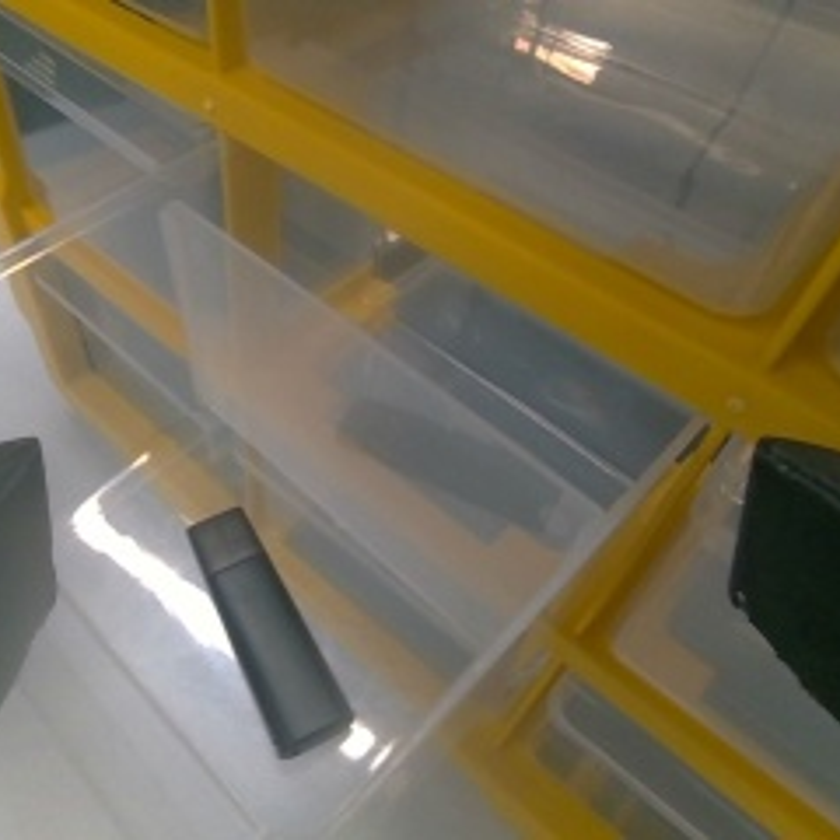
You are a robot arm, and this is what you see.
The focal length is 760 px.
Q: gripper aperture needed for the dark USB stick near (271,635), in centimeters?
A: 1.8 centimeters.
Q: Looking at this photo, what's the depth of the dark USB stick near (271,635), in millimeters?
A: 178 millimeters.
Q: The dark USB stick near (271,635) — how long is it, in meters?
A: 0.061 meters.
